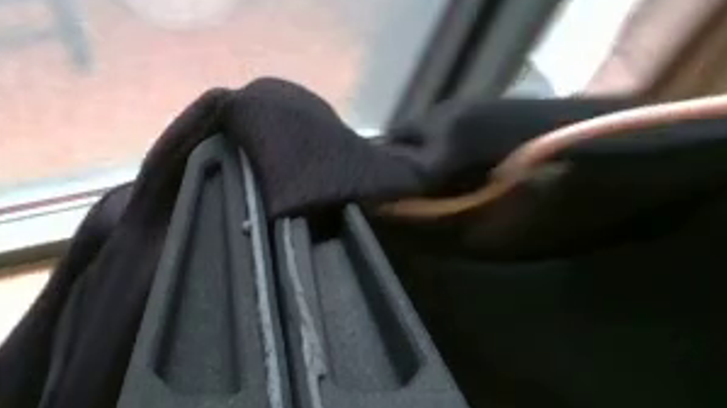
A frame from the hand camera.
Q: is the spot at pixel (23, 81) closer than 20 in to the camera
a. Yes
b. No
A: b
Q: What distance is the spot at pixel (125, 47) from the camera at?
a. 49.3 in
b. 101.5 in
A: a
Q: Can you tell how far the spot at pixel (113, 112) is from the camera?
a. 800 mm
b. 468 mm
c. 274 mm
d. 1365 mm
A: d
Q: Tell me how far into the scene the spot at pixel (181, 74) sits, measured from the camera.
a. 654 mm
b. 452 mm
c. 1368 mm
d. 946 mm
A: c
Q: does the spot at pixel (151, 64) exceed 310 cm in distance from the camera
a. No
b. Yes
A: a
